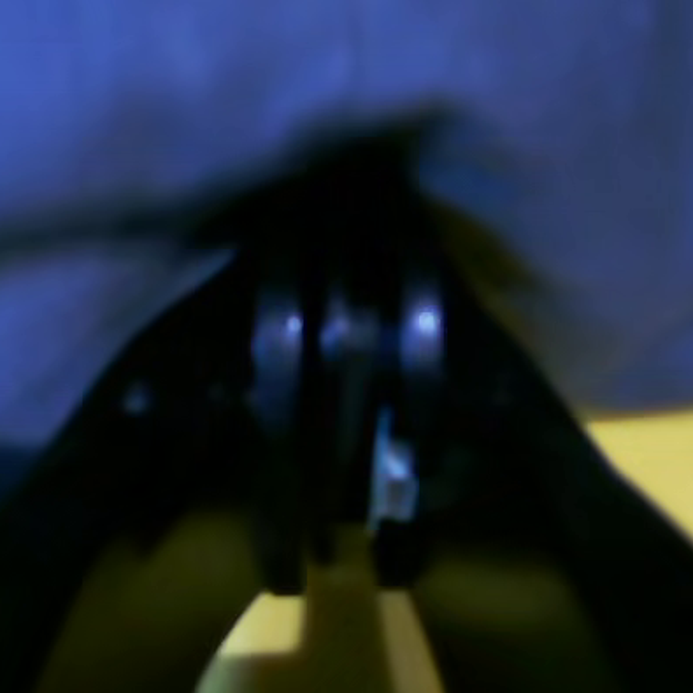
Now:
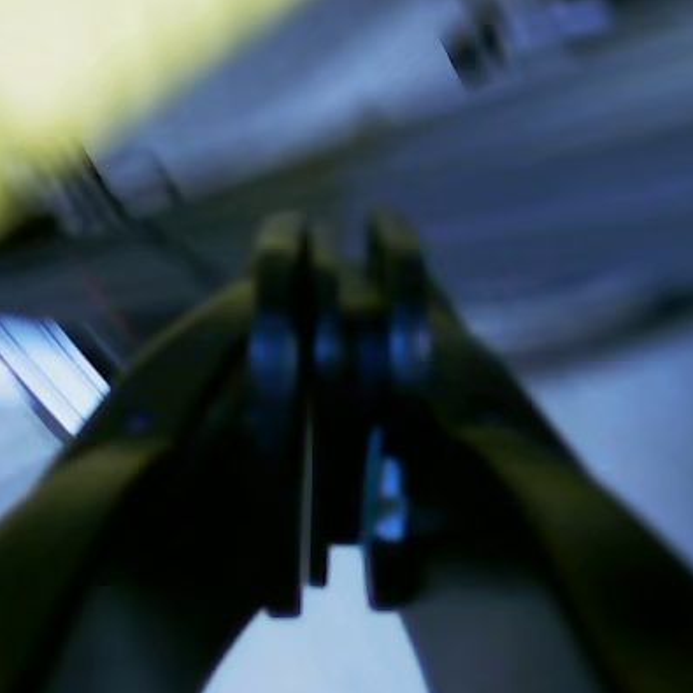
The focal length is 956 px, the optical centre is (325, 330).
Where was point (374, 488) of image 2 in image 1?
on the gripper
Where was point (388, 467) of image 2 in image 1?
on the gripper
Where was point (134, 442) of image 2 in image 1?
on the gripper
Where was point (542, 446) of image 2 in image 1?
on the gripper
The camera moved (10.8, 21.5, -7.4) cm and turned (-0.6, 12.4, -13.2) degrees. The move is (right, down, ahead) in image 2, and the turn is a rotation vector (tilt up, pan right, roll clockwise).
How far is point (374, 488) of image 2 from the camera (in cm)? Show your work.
Same point in image 1: it moves with the camera, so can't triangulate
Estimated depth ≈ 10.1 cm
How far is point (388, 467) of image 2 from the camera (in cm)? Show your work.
Same point in image 1: it moves with the camera, so can't triangulate
Estimated depth ≈ 10.0 cm
